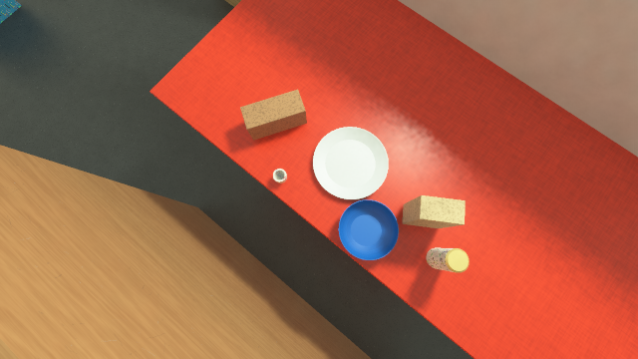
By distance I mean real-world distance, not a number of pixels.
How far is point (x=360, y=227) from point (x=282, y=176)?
0.26 m
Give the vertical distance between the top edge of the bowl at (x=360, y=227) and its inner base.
0.04 m
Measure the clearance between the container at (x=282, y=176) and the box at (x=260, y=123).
0.11 m
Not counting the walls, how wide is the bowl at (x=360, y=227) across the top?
0.15 m
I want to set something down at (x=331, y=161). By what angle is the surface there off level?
0°
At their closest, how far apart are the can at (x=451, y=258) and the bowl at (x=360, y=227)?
0.09 m
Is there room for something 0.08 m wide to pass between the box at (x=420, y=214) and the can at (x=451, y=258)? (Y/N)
N
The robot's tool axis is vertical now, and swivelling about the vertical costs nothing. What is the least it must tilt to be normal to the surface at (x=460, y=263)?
1°
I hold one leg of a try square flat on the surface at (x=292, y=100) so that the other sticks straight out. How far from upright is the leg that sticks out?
0°
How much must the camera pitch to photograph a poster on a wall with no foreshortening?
78°
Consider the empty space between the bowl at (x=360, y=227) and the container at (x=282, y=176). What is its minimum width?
0.18 m
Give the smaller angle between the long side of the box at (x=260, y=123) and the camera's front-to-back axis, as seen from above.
73°
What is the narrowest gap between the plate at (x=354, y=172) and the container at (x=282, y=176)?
0.08 m
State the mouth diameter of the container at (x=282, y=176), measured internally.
0.03 m
